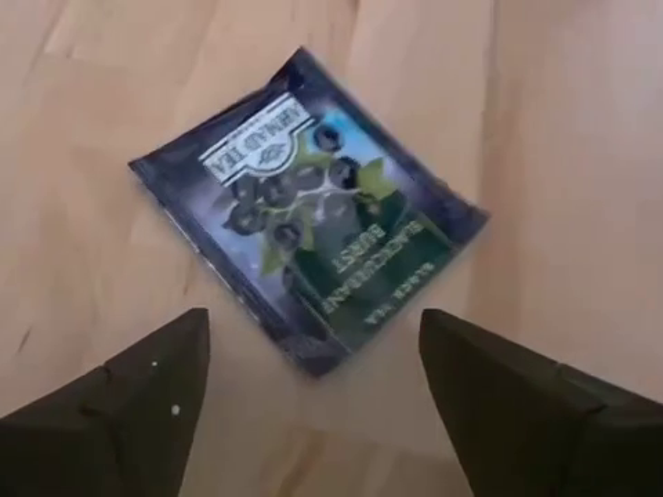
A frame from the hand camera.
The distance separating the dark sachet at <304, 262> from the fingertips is 1.8 cm.
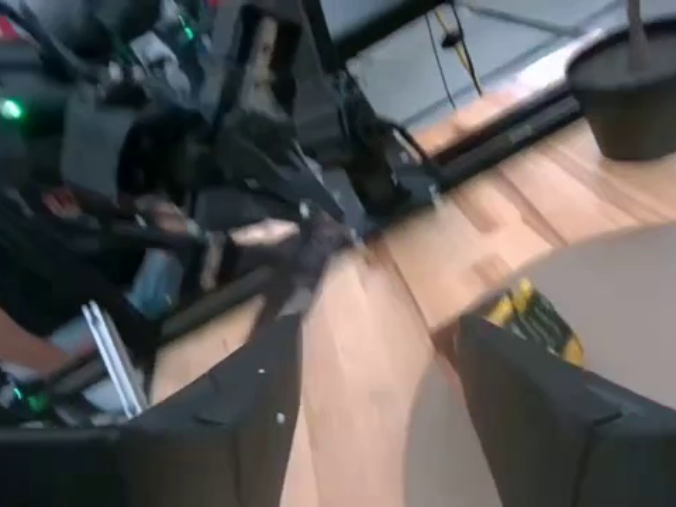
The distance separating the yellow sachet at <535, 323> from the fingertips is 22.3 cm.
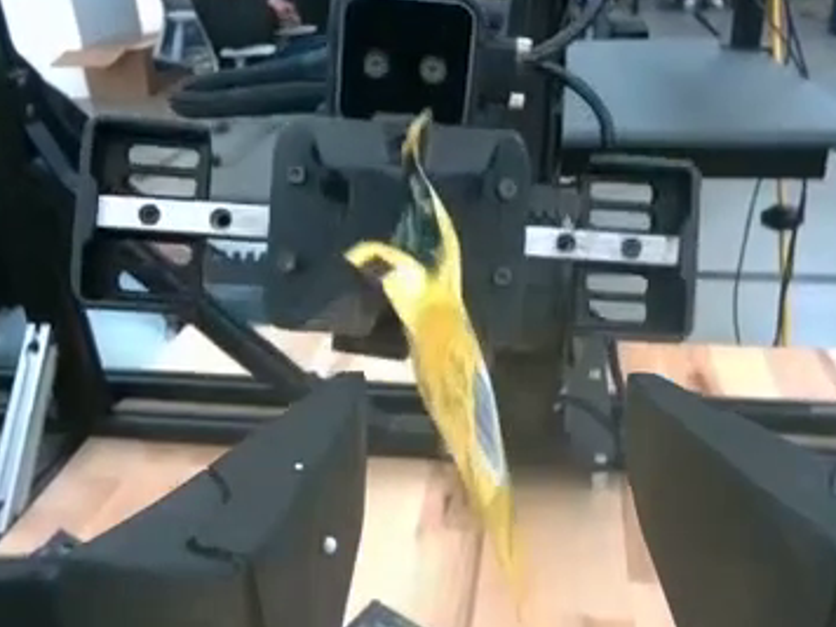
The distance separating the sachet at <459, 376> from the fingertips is 1.1 cm.
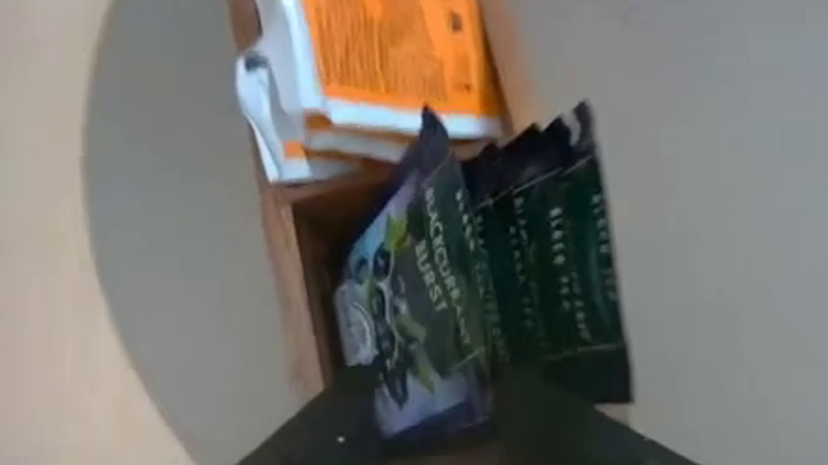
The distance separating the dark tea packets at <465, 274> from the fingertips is 2.6 cm.
